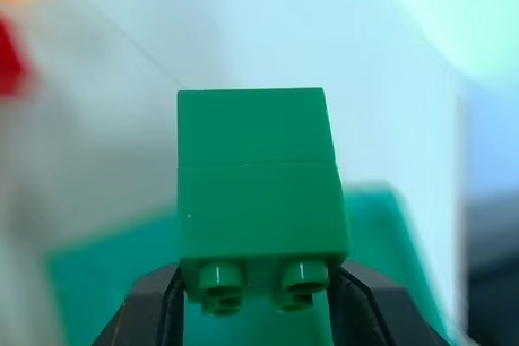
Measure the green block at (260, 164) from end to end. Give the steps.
True span ≈ 4.8 cm
Endpoints: (258, 89), (265, 295)
Span in the image = √((265 - 258)² + (295 - 89)²) = 206 px
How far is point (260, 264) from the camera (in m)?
0.09
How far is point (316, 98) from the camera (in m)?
0.10
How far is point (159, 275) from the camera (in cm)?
9.4
